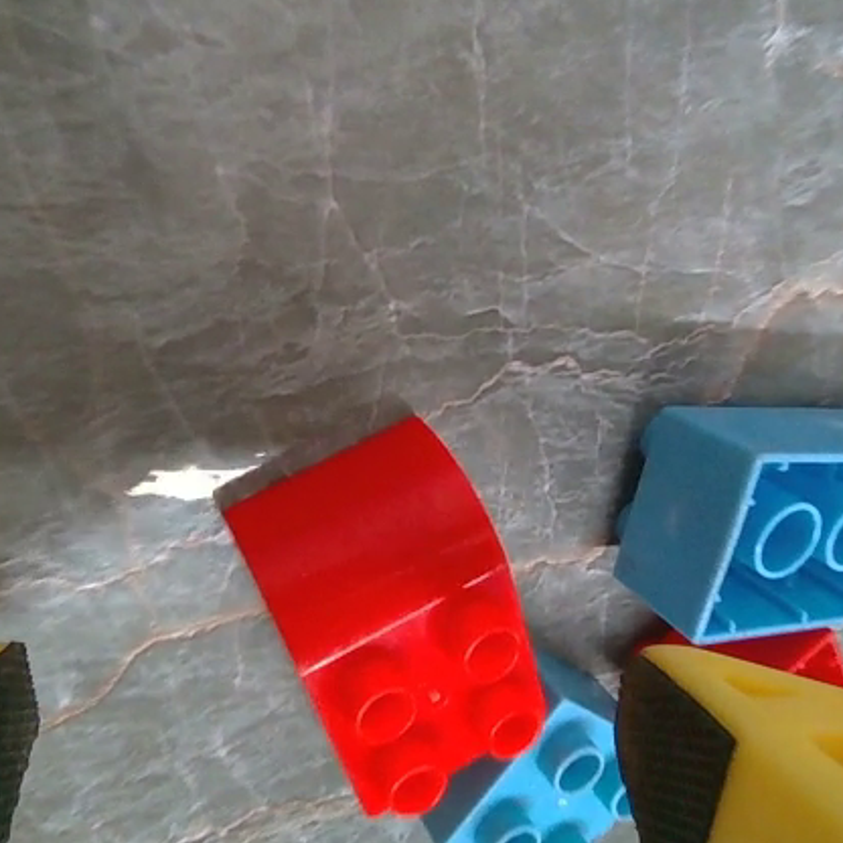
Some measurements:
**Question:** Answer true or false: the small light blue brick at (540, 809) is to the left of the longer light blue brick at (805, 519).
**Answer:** true

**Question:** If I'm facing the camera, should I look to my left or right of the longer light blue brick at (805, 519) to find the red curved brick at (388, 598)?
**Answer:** right

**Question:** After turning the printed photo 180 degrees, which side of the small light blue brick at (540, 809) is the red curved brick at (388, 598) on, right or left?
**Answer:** right

